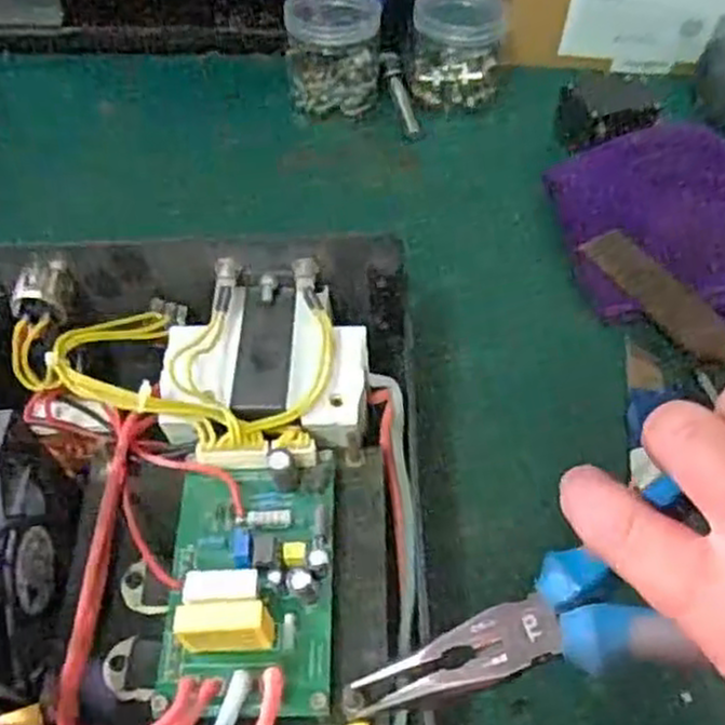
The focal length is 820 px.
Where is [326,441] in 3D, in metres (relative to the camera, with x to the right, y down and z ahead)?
(-0.013, 0.028, 0.292)

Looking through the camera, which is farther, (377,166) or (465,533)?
(377,166)

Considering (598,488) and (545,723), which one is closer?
(598,488)

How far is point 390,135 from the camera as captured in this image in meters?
0.545

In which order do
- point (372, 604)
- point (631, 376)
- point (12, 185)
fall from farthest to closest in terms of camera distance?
point (12, 185) → point (631, 376) → point (372, 604)

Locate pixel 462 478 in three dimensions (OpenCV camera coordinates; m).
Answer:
(0.046, 0.053, 0.371)

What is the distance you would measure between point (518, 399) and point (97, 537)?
21.4cm

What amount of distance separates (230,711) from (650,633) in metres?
0.118

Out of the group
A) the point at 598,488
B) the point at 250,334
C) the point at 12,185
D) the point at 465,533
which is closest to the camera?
the point at 598,488

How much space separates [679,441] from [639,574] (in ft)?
0.118

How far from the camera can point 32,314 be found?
1.046 ft

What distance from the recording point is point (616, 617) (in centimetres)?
22.2

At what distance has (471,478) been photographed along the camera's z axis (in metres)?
0.371

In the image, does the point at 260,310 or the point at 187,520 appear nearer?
the point at 187,520

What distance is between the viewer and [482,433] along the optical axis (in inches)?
15.32

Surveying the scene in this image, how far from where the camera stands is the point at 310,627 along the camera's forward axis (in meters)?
0.255

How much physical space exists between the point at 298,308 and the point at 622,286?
8.33 inches

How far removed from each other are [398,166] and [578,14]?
18.6cm

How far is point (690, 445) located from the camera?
0.689 ft

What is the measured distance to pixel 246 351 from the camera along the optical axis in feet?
1.018

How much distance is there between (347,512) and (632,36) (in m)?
0.466

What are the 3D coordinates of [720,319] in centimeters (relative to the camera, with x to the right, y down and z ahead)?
(18.6, -2.2, 42.6)

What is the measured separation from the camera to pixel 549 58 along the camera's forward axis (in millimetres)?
622
